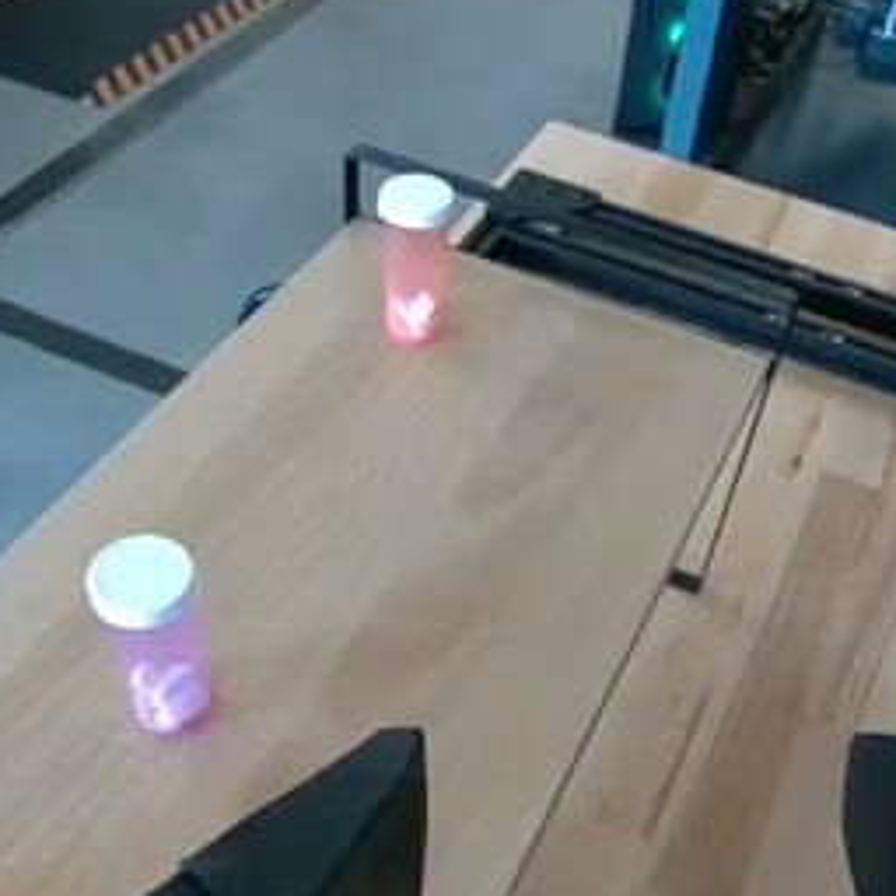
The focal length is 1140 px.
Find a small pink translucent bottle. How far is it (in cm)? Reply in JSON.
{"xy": [145, 568], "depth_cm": 29.3}
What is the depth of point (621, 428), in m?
0.43
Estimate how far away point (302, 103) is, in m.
2.49
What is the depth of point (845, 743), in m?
0.53
